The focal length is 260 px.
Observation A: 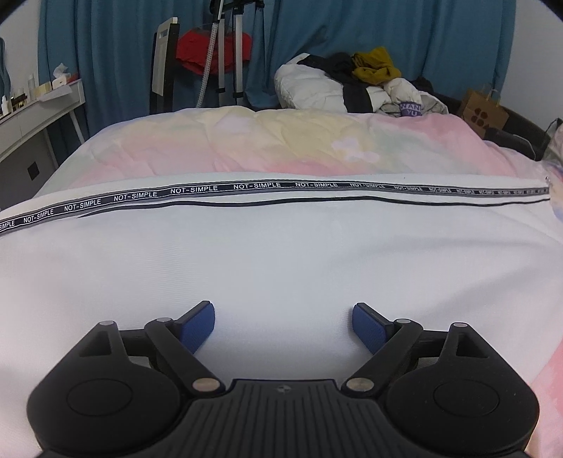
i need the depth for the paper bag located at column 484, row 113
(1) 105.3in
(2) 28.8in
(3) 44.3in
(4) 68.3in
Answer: (3)
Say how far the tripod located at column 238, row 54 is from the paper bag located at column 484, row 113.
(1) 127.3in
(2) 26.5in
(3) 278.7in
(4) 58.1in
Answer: (4)
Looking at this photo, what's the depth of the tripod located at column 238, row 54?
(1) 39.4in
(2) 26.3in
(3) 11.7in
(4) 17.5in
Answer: (1)
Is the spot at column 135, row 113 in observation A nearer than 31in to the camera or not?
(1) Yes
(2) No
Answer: (2)
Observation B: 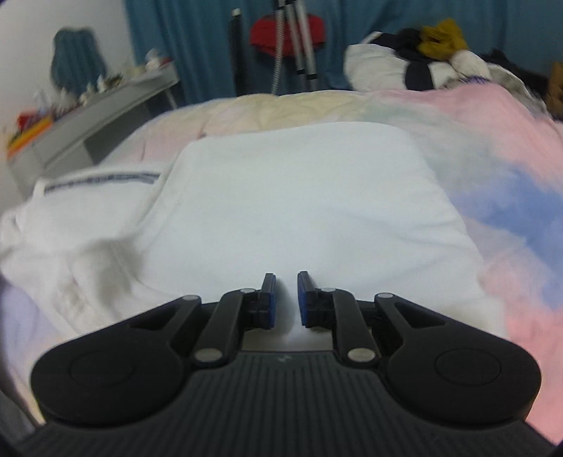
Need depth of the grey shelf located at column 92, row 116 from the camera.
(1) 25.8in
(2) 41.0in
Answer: (2)
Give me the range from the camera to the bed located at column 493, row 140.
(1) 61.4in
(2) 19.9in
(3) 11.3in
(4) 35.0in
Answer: (3)
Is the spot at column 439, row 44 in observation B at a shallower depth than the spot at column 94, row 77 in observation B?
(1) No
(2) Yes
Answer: (2)
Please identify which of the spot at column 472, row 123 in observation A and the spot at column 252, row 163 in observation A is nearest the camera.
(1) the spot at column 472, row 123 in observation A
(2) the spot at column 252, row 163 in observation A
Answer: (2)
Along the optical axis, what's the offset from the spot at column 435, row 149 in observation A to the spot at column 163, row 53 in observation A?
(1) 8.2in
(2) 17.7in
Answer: (2)
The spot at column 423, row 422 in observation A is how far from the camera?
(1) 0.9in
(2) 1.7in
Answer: (2)
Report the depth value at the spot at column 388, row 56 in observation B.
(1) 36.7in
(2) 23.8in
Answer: (1)
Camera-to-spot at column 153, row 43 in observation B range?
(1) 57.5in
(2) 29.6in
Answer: (1)
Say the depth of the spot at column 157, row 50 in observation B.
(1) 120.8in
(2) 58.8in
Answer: (2)
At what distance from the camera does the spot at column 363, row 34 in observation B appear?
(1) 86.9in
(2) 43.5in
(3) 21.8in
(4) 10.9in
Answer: (2)
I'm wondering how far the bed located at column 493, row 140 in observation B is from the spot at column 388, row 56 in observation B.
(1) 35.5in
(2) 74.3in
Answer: (1)
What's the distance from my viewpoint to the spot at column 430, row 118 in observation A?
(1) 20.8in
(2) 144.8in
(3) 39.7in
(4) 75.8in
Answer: (1)
